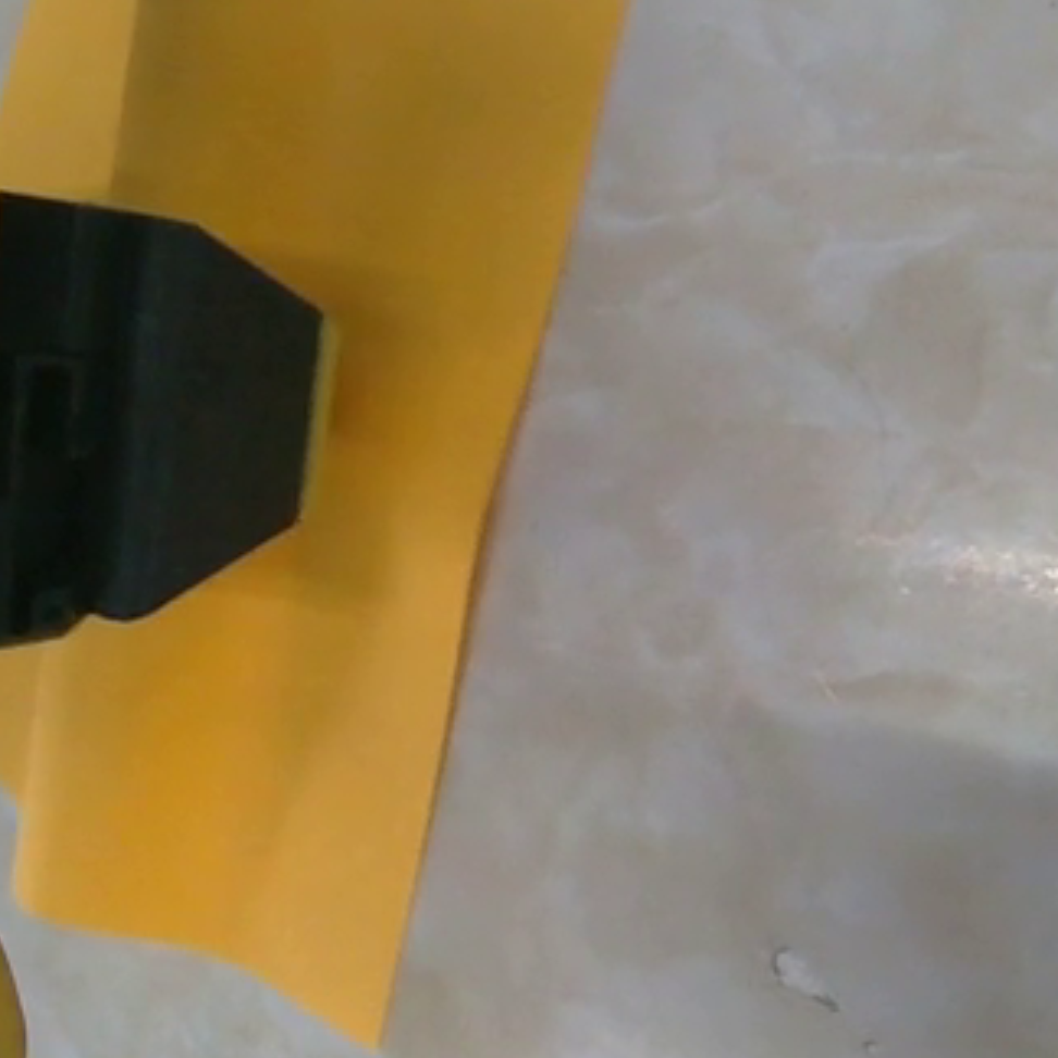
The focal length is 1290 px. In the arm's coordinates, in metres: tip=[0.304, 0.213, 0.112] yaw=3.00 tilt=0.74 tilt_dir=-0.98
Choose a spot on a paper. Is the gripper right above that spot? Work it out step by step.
Paper: at (220, 762)
Spot straight below the gripper: (1025, 803)
Error right in the picture ≈ -0.159 m
Error up in the picture ≈ -0.003 m
Picture right, in the arm's axes = (cos(yaw), sin(yaw)) = (cos(3.00), sin(3.00)) = (-0.990, 0.141)
Picture up, in the arm's axes = (-sin(yaw), cos(yaw)) = (-0.141, -0.990)
Move = error right * picture right + error up * picture up = -0.159 * (-0.990, 0.141) + (-0.003) * (-0.141, -0.990) = (0.158, -0.019) m
Goal = tip + move = (0.304, 0.213) + (0.158, -0.019) = (0.462, 0.194) m
Length of the move = sqrt(0.158^2 + (-0.019)^2) = 0.159 m
Lined up (within 0.02 m)? 0.159 >= 0.02, so no
